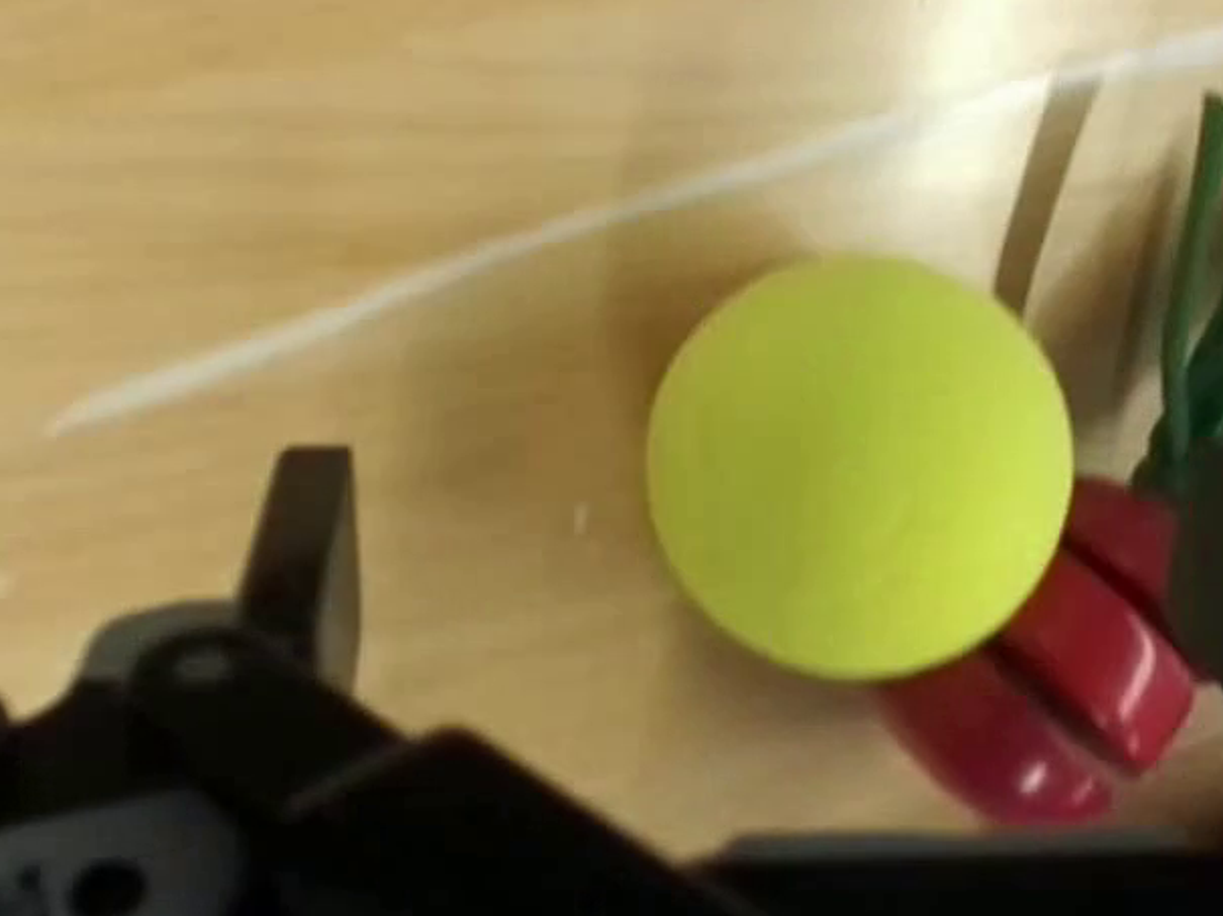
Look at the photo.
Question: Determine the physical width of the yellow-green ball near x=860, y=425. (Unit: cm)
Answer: roughly 5.7 cm

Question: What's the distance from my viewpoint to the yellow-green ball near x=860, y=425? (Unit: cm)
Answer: Roughly 19.0 cm from the viewpoint.

